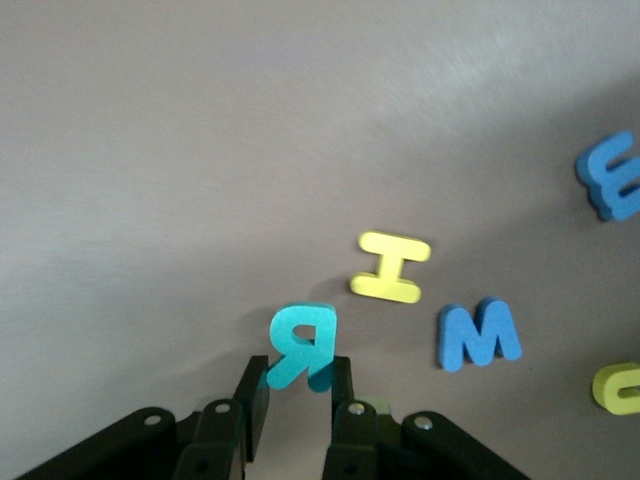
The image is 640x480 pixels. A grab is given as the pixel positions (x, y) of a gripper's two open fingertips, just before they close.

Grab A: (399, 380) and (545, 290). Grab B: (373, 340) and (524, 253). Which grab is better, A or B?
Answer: A

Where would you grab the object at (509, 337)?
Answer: [[465, 268], [482, 389]]

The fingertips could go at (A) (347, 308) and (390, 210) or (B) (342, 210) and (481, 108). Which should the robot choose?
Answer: A

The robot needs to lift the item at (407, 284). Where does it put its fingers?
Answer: [[331, 253], [442, 276]]

